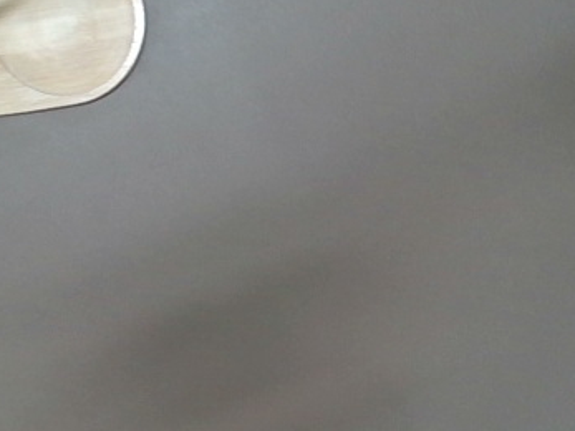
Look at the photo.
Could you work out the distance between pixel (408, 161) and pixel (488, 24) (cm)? 13.2cm
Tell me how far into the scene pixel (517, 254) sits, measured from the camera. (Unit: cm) 61.7cm
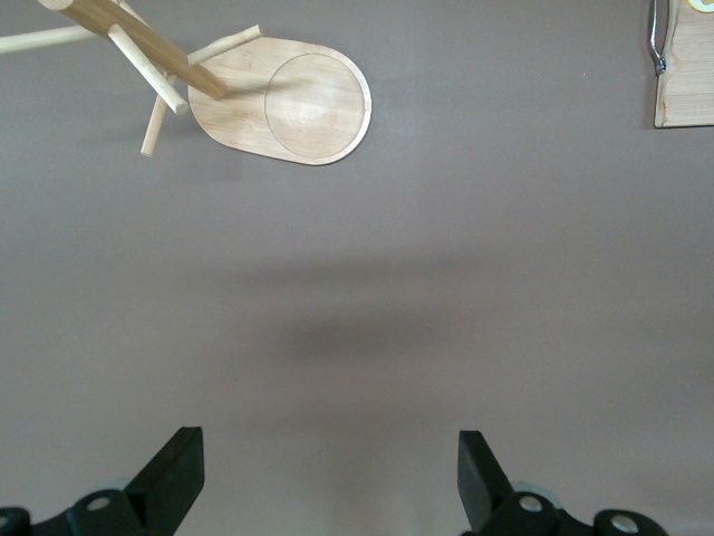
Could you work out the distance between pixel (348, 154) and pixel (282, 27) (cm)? 16.2cm
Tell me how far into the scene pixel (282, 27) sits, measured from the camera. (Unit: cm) 49.9cm
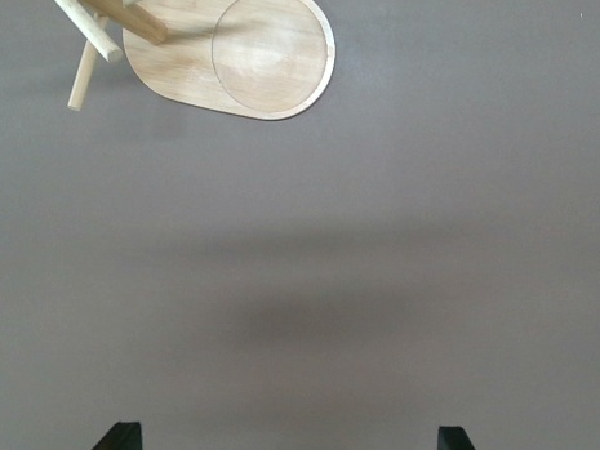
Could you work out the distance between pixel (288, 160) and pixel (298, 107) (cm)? 5.7cm
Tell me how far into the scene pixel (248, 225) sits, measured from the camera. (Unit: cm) 56.5cm
